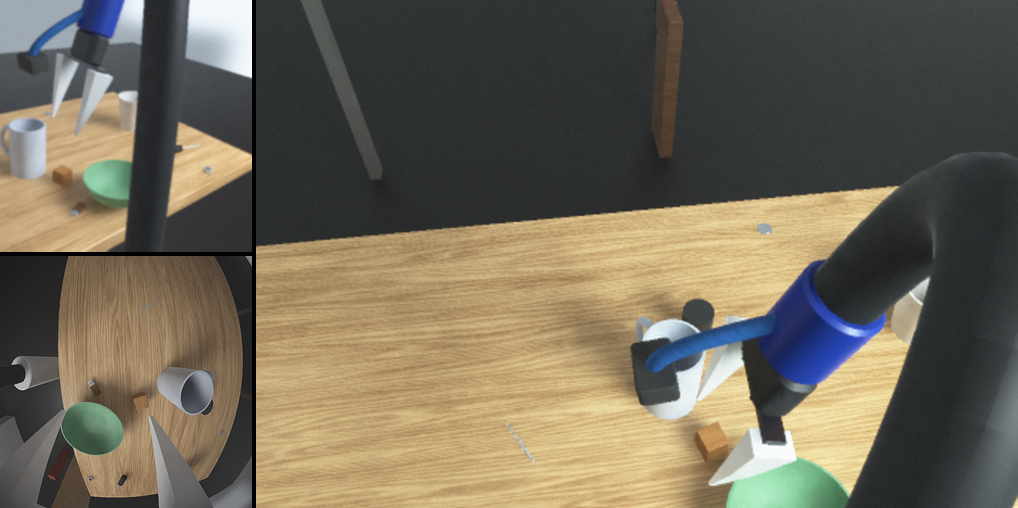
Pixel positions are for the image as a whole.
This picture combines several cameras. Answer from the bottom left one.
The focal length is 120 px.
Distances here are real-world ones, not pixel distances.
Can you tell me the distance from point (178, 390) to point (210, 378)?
61 mm

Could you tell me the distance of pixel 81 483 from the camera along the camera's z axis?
2.913ft

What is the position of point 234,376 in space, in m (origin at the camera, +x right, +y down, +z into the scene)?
(0.353, -0.019, 0.277)

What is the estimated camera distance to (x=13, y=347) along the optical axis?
3.275ft

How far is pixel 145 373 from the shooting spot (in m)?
0.257

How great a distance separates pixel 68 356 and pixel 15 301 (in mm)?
1899

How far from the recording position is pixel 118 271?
0.210 metres

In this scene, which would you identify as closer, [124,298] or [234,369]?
[124,298]

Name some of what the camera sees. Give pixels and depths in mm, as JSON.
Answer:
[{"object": "mug", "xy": [191, 389], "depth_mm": 224}, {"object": "plug", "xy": [94, 387], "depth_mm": 247}, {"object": "nut", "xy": [90, 478], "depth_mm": 293}, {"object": "cube", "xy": [140, 401], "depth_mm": 237}, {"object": "screwdriver", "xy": [122, 481], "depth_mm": 291}, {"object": "bowl", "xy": [92, 428], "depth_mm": 267}]

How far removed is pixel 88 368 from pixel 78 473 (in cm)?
120.5

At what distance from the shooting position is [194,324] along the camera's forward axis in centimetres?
24.5

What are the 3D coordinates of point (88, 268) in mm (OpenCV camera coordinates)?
(-92, -301, 201)

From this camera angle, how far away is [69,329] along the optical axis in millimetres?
229

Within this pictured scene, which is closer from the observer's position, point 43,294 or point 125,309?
point 125,309

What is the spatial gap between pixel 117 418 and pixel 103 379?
0.089 meters

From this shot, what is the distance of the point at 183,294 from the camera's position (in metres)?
0.229

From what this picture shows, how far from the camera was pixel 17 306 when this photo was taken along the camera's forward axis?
0.899 meters
